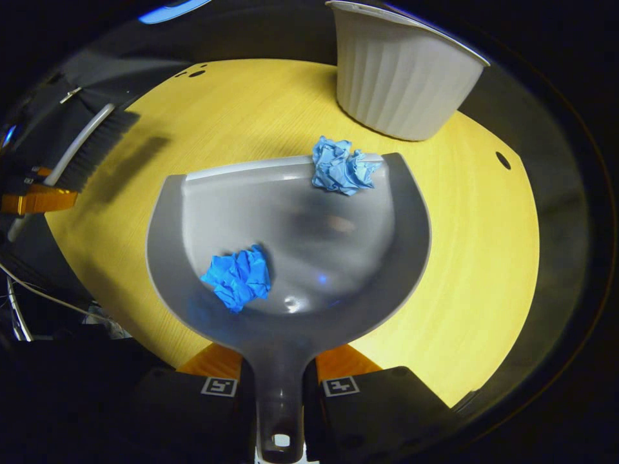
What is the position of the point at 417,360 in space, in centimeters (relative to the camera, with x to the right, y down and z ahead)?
(11.8, 14.3, 14.8)

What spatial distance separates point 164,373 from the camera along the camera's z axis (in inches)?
2.00

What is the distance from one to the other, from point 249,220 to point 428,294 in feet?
0.602

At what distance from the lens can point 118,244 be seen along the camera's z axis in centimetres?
16.7

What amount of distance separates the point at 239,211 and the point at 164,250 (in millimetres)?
70

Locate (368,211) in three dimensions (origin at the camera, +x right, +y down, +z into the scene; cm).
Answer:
(4.8, -1.9, 16.0)

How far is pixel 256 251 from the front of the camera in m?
0.145

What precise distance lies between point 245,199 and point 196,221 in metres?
0.047

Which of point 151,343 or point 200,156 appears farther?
point 200,156

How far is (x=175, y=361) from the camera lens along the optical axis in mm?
137

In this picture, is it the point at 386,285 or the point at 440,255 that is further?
the point at 440,255

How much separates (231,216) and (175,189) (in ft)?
0.196

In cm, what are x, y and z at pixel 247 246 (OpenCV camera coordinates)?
(-4.7, 1.3, 15.2)

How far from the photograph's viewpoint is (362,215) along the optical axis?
0.523 feet

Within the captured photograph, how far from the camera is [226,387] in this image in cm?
5.3

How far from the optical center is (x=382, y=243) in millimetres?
152

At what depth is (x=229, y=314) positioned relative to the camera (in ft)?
0.412

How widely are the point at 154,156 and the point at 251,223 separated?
0.204 metres

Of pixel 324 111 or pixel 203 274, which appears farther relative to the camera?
pixel 324 111

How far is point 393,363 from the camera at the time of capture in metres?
0.148

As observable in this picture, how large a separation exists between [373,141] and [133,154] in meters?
0.346
